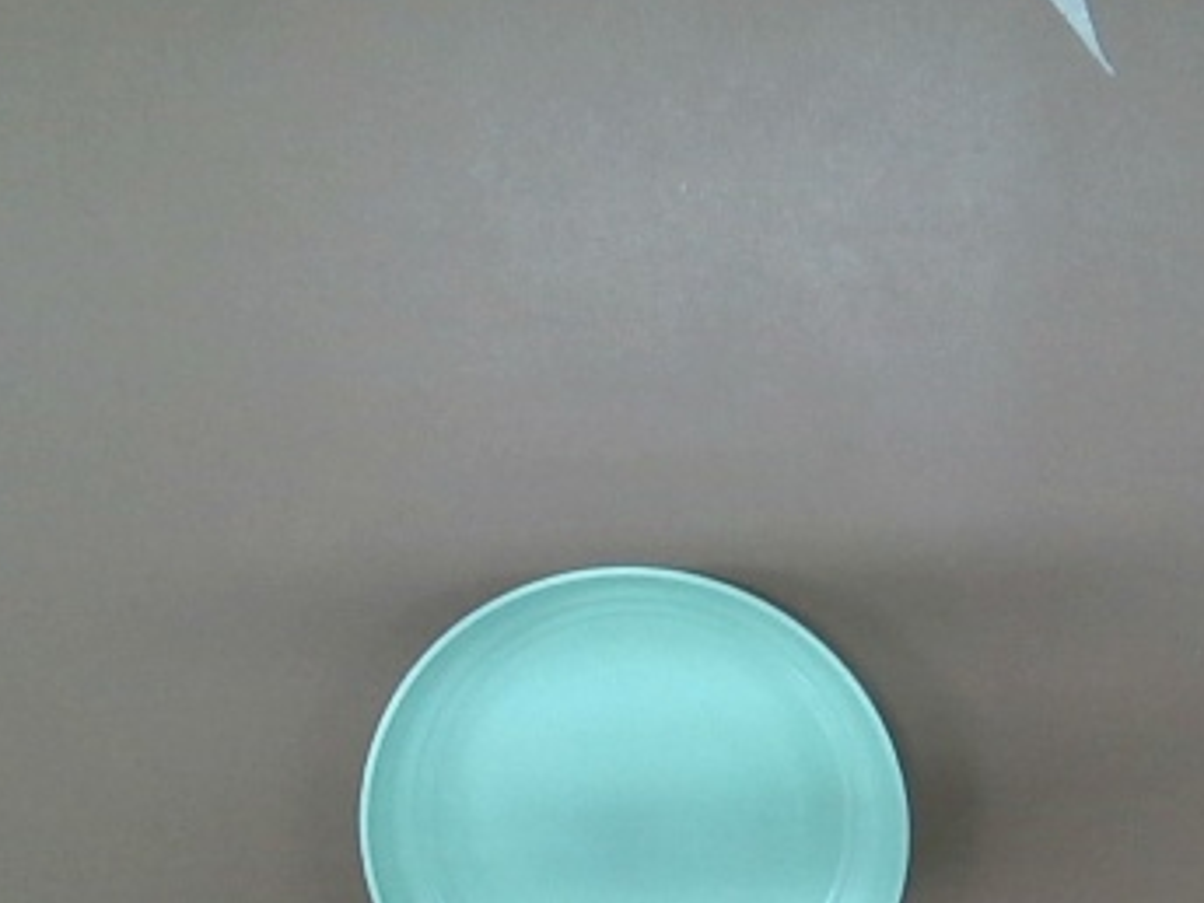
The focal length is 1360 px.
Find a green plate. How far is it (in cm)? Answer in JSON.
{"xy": [631, 782], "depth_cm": 50.9}
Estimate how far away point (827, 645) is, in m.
0.501
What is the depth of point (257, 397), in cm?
48.9
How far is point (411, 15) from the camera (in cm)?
46.2
